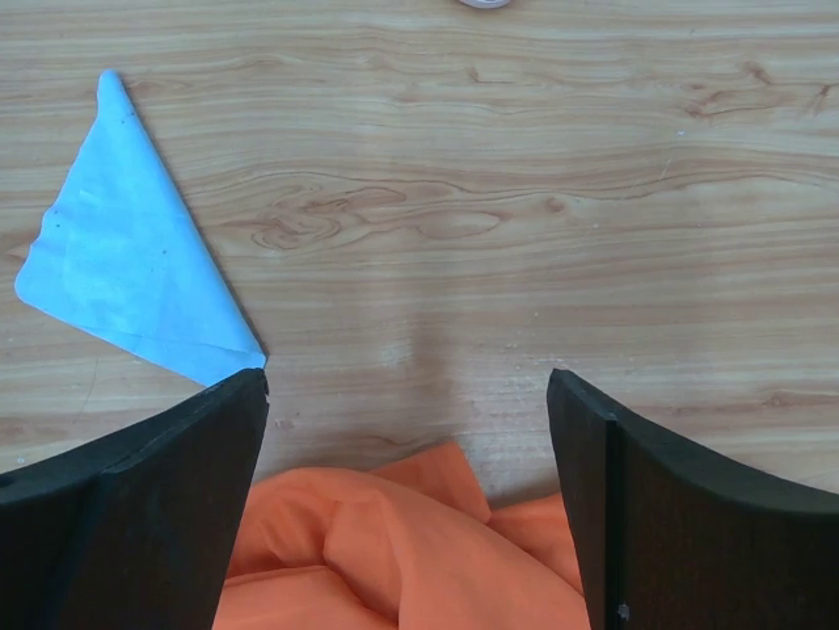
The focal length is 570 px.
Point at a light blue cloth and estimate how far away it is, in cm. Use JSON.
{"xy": [118, 274], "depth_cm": 28.9}
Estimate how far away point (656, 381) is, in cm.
30.0
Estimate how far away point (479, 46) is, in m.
0.308
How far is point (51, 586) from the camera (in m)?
0.066
